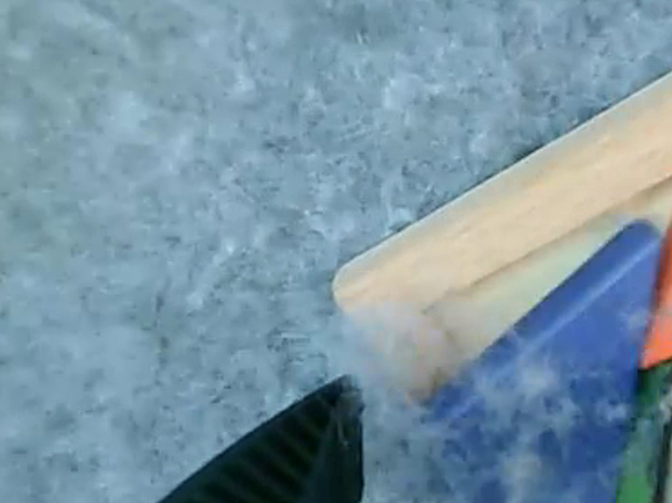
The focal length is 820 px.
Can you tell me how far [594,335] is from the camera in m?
0.110

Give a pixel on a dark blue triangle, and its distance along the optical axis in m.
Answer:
[558,418], 0.113 m

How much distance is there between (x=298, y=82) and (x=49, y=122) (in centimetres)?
3.4

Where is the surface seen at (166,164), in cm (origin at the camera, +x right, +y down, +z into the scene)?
(-2.3, -1.2, 11.6)

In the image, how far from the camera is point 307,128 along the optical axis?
11.3 cm

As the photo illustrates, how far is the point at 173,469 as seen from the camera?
0.139 meters

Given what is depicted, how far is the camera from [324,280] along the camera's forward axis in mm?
122

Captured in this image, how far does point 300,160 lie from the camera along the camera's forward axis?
4.52 inches

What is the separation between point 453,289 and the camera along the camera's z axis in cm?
11.5

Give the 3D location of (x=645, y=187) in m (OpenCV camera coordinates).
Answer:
(0.041, -0.008, 0.105)

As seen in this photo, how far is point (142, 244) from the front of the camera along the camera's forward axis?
12.2 cm

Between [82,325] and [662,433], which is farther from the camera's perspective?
[82,325]

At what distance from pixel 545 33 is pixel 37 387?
9.3 cm

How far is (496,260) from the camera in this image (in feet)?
0.363

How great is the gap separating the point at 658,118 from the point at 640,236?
0.017 metres
